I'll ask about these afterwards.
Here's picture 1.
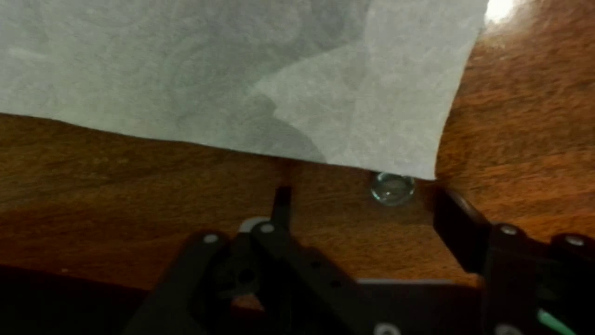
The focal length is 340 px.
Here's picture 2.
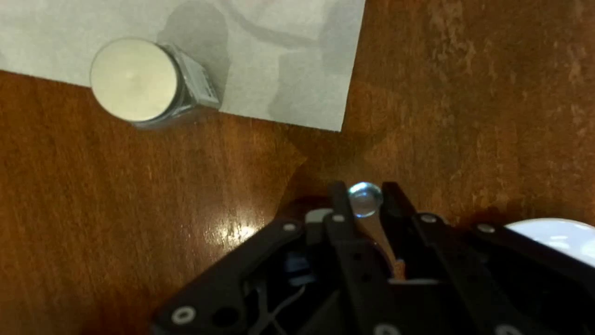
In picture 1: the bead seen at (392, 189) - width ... 2.1 centimetres.
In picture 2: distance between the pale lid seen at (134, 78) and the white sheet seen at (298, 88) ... 14.0 centimetres.
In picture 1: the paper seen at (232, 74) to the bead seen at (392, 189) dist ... 9.0 centimetres.
